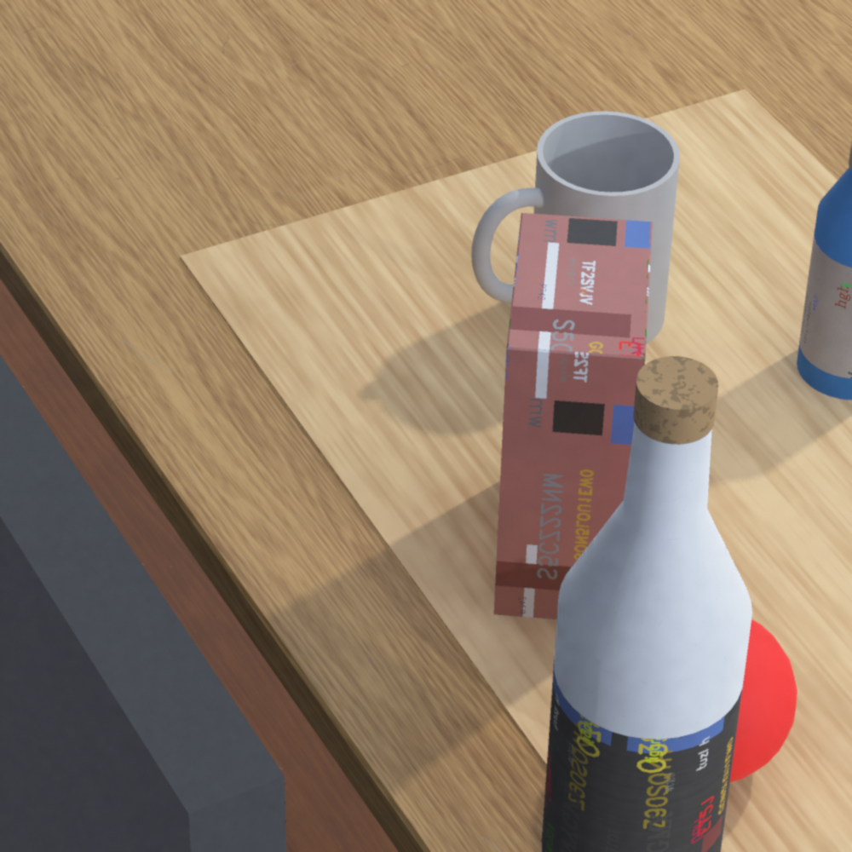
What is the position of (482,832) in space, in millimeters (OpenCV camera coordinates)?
(25, 182, 1276)

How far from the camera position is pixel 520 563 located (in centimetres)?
135.1

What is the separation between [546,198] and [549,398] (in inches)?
8.69

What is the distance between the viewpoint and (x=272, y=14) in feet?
5.786

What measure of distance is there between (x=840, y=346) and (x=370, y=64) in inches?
15.48

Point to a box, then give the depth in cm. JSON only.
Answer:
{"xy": [567, 397], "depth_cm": 128.0}

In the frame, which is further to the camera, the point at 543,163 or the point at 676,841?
the point at 543,163

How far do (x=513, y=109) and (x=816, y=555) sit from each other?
404 millimetres

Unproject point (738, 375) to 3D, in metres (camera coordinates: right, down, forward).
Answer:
(0.165, -0.027, 1.512)

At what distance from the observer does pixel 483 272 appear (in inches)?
58.92

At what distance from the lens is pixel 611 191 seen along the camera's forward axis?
1.537 meters

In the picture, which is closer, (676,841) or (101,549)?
(101,549)

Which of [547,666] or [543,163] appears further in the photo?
[543,163]

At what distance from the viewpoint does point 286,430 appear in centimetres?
147.5

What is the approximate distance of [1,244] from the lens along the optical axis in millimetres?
1588

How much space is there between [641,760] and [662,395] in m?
0.166

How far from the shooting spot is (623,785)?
3.728ft

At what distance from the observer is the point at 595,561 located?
1.097 meters
